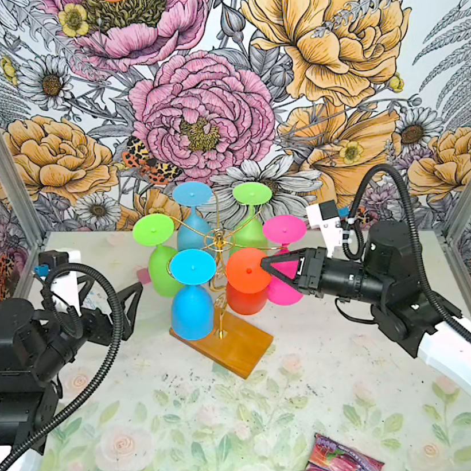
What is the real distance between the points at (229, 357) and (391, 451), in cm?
37.6
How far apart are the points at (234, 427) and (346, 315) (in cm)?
38.7
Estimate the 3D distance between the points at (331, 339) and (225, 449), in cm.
35.6
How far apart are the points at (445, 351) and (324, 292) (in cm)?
19.3
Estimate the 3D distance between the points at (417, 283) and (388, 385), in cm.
42.7
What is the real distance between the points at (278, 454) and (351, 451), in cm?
14.1
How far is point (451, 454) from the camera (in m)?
0.863
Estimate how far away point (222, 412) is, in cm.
90.7
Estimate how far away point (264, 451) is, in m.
0.859
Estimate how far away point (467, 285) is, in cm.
119.2
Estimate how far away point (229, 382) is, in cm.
95.2
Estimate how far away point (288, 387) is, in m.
0.946
